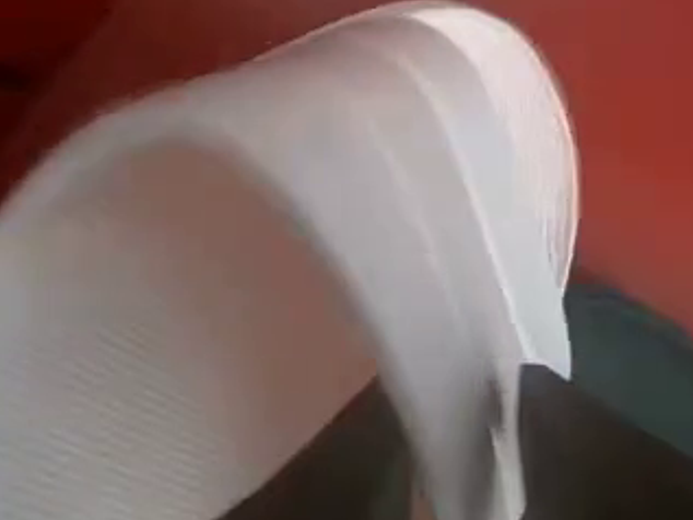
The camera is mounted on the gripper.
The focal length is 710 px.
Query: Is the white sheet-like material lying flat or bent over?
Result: It is bent over in a curve.
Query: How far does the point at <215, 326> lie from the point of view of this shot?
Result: Approximately 15.1 centimeters.
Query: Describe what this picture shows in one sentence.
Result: A blurry close-up shows a thin white sheet-like material, possibly pages or paper, curving over in front of a red background with dark areas below.
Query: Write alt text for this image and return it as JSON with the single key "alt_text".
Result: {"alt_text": "Blurry close-up of curved white sheets against a red and dark background"}
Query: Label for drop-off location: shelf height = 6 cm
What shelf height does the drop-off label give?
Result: 6 cm
